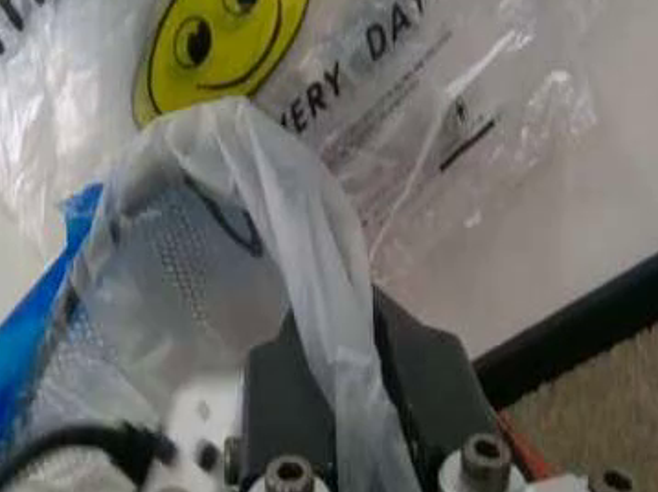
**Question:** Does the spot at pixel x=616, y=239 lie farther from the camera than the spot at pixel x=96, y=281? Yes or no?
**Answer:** yes

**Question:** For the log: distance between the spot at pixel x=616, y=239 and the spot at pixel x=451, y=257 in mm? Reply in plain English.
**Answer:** roughly 126 millimetres

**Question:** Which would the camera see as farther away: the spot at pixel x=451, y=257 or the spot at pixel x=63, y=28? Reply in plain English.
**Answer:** The spot at pixel x=451, y=257 sits farther back.

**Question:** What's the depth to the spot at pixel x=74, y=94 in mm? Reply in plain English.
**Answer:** 337 millimetres.

